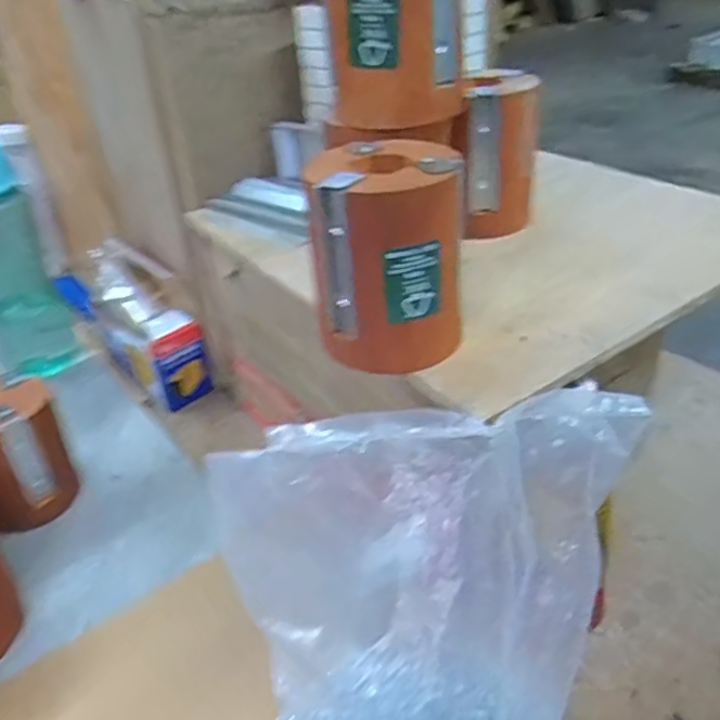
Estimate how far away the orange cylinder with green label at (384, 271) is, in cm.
34.9
